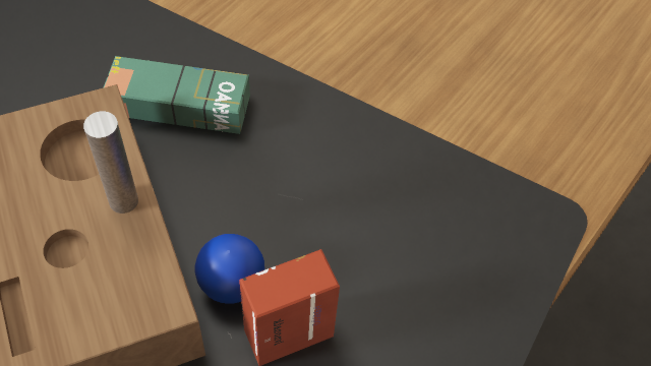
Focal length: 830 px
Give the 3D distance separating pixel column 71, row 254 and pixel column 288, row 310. 10.3 centimetres
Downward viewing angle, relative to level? 57°
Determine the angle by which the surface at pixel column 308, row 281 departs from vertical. 90°
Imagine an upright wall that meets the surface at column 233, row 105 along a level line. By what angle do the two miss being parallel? 89°
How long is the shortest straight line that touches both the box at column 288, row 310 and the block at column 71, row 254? 2.0 centimetres
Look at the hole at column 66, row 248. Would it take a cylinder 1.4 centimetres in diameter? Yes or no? yes
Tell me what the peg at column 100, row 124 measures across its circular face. 1.3 centimetres
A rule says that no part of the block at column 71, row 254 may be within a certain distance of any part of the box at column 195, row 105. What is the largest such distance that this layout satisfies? 0.7 centimetres
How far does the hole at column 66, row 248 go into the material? 0.6 centimetres
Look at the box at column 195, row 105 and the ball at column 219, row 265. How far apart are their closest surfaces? 7.3 centimetres
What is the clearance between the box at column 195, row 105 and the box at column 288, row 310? 10.7 centimetres
